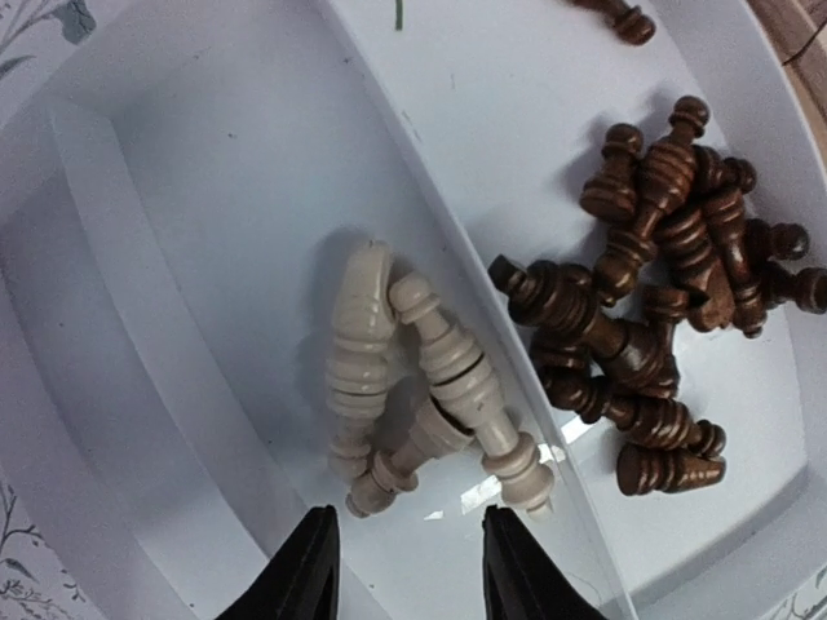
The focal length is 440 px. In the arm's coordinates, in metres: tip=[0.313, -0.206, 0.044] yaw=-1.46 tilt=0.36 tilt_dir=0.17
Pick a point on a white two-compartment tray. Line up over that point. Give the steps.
White two-compartment tray: pixel (208, 158)
Going straight down, the gripper lands at: (413, 484)
Gap right in the picture ≈ -0.061 m
Gap up in the picture ≈ 0.092 m
Picture right, in the arm's axes = (cos(yaw), sin(yaw)) = (cos(-1.46), sin(-1.46)) = (0.111, -0.994)
Picture up, in the arm's axes = (-sin(yaw), cos(yaw)) = (0.994, 0.111)
Move = gap right · picture right + gap up · picture up = -0.061 · (0.111, -0.994) + 0.092 · (0.994, 0.111) = (0.085, 0.071) m
Target = tip + move = (0.313, -0.206) + (0.085, 0.071) = (0.398, -0.135) m
Length of the move = √(0.085² + 0.071²) = 0.111 m
Already lined up (within 0.02 m)? 0.111 ≥ 0.02, so no
